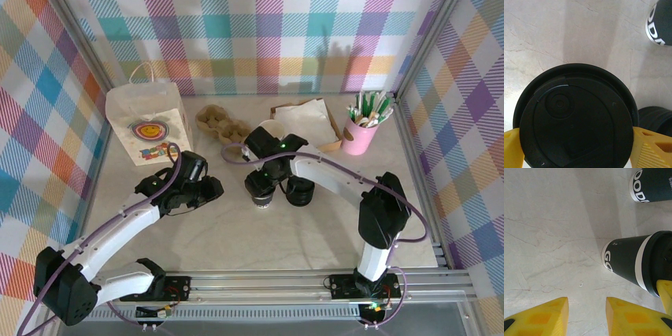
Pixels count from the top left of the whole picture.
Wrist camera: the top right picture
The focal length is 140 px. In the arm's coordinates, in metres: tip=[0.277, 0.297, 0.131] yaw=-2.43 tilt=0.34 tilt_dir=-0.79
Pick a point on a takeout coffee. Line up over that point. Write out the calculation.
Takeout coffee: at (575, 115)
Spot straight below the gripper: (576, 136)
Gap right in the picture ~ -0.001 m
Gap up in the picture ~ 0.018 m
Picture right, in the arm's axes = (cos(yaw), sin(yaw)) = (cos(-2.43), sin(-2.43)) = (-0.757, -0.653)
Picture up, in the arm's axes = (-sin(yaw), cos(yaw)) = (0.653, -0.757)
Move = gap right * picture right + gap up * picture up = -0.001 * (-0.757, -0.653) + 0.018 * (0.653, -0.757) = (0.013, -0.013) m
Goal = tip + move = (0.277, 0.297) + (0.013, -0.013) = (0.290, 0.284) m
Distance to move = sqrt(0.013**2 + (-0.013)**2) = 0.018 m
Lined up already (within 0.02 m)? 0.018 < 0.02, so yes
